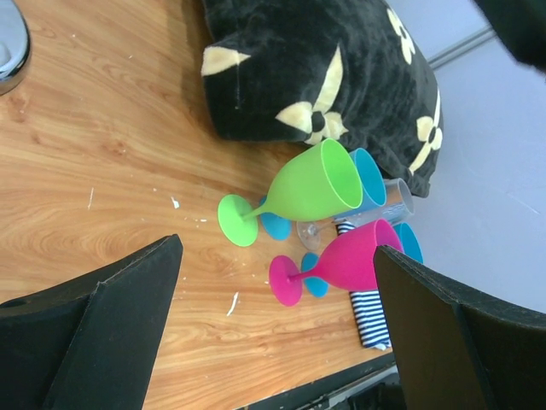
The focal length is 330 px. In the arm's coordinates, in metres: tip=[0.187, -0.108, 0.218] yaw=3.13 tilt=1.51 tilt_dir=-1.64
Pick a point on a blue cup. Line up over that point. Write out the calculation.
Blue cup: pixel (367, 161)
Where the gripper would land: (77, 326)
Gap right in the picture ≈ 0.232 m
Gap up in the picture ≈ 0.249 m
Picture right, in the arm's axes = (cos(yaw), sin(yaw)) = (cos(3.13), sin(3.13)) = (-1.000, 0.012)
Picture up, in the arm's axes = (-sin(yaw), cos(yaw)) = (-0.012, -1.000)
Move = gap right × picture right + gap up × picture up = 0.232 × (-1.000, 0.012) + 0.249 × (-0.012, -1.000) = (-0.235, -0.246) m
Target = tip + move = (0.187, -0.108) + (-0.235, -0.246) = (-0.048, -0.354) m
Distance to move = √((-0.235)² + (-0.246)²) = 0.340 m
Lined up before moving (within 0.02 m)? 0.340 ≥ 0.02, so no
